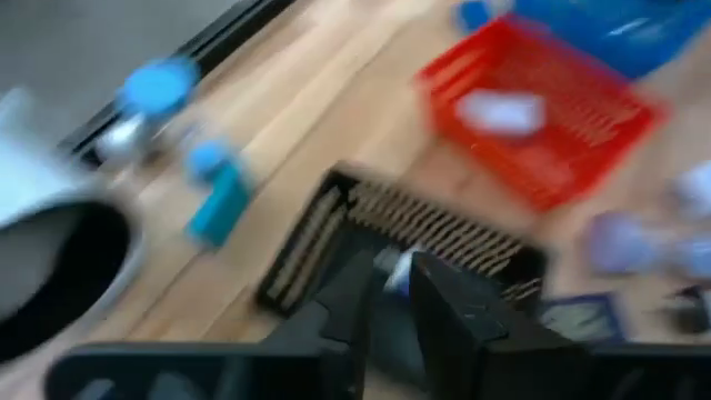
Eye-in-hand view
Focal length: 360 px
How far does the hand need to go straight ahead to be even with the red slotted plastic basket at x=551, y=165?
19.8 centimetres
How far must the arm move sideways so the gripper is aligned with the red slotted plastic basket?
15.1 centimetres to the right
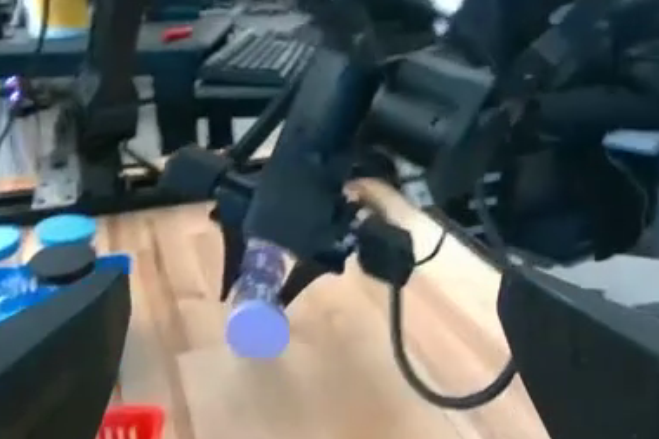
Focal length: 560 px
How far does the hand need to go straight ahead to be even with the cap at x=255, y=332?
24.2 centimetres
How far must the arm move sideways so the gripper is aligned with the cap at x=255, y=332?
1.9 centimetres to the left
